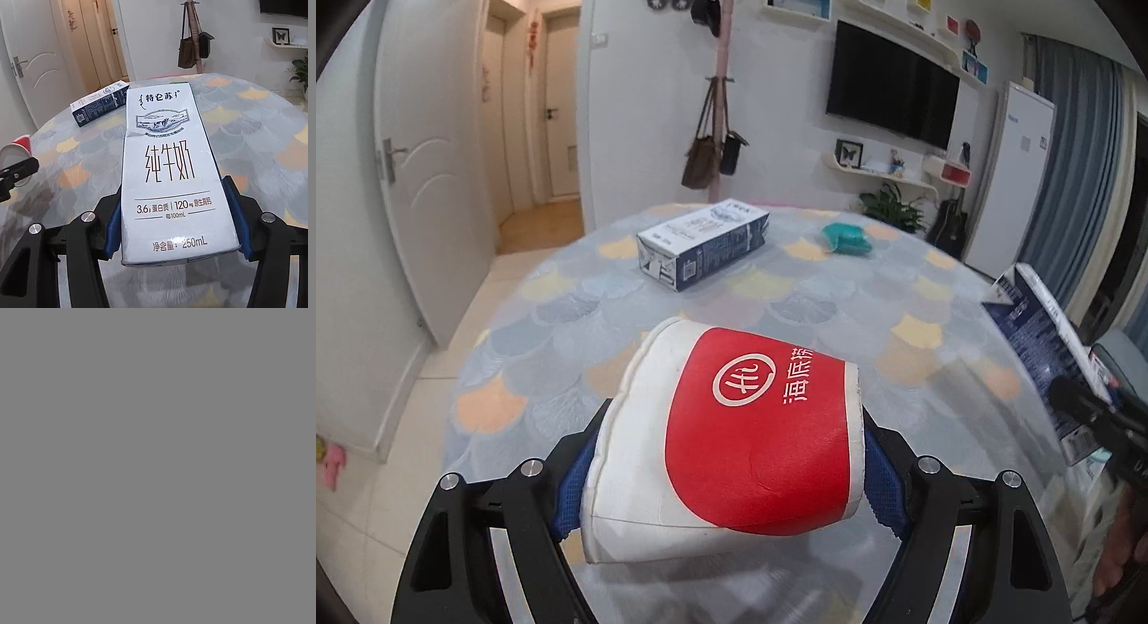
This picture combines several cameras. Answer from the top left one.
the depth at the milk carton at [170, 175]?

It's 10.2 cm away.

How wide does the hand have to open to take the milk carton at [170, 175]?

I'd say 5.3 cm.

